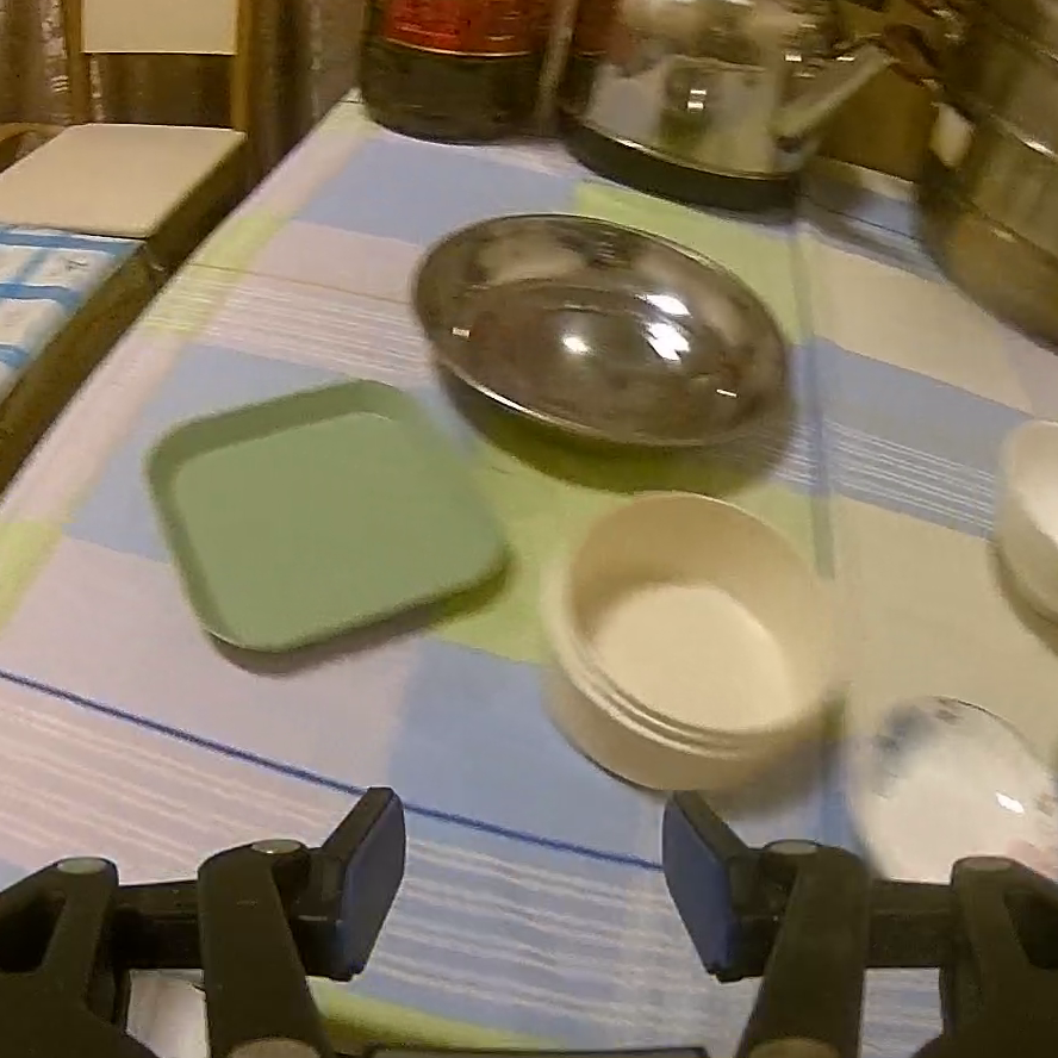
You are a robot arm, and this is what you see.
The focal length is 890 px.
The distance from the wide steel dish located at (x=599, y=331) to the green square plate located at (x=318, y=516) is 211 mm.
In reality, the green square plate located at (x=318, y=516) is 140 mm wide.
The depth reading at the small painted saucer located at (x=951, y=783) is 346 mm.
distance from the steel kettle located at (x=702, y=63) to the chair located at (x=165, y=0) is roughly 1162 mm
